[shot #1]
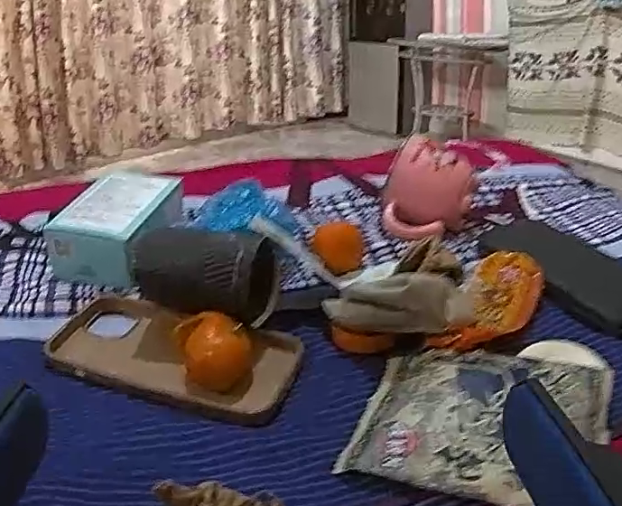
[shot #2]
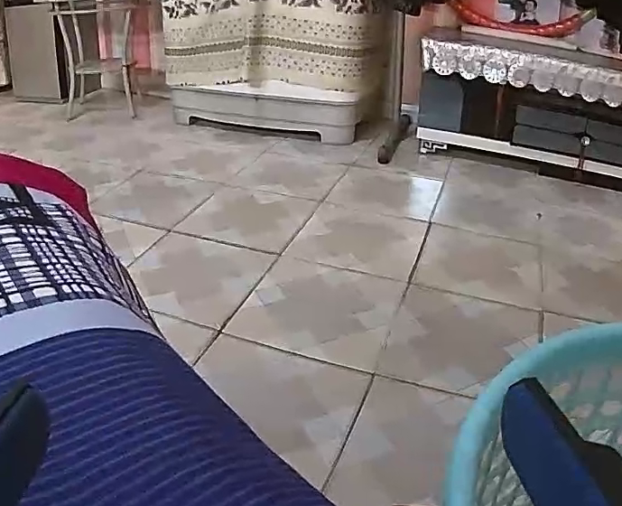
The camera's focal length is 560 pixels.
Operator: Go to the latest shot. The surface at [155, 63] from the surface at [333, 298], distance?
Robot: Looks like 166.7 cm.
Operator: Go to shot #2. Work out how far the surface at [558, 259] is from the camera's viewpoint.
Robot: Looks like 132.0 cm.
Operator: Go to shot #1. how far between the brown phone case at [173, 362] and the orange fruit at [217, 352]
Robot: Somewhere around 4.0 cm.
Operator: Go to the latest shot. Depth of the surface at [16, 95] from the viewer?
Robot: I'd say 248.3 cm.
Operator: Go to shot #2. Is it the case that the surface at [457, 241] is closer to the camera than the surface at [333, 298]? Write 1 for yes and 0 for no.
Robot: 0
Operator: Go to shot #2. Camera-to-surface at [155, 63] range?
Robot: It's roughly 231.9 cm from the lens.
